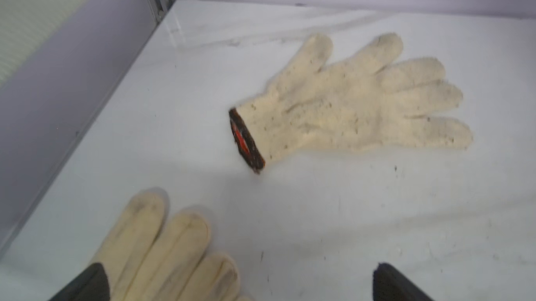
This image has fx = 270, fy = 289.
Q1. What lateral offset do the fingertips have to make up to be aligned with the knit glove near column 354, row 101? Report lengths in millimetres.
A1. 107 millimetres to the right.

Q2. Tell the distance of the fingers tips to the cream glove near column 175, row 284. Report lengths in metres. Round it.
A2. About 0.11 metres.

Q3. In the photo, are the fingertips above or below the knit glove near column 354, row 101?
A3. Below.

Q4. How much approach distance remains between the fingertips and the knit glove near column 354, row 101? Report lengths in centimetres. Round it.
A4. About 18 centimetres.

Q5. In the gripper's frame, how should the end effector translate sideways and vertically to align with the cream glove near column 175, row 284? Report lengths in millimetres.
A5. 48 millimetres to the left; 84 millimetres down.

